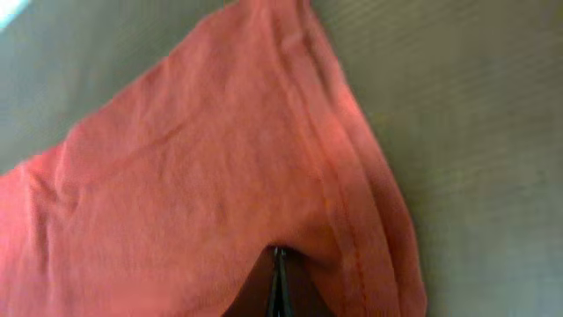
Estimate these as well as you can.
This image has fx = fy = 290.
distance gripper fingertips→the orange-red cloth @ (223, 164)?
Around 0.043 meters

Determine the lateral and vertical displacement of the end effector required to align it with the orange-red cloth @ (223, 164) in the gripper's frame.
0.022 meters left; 0.022 meters up

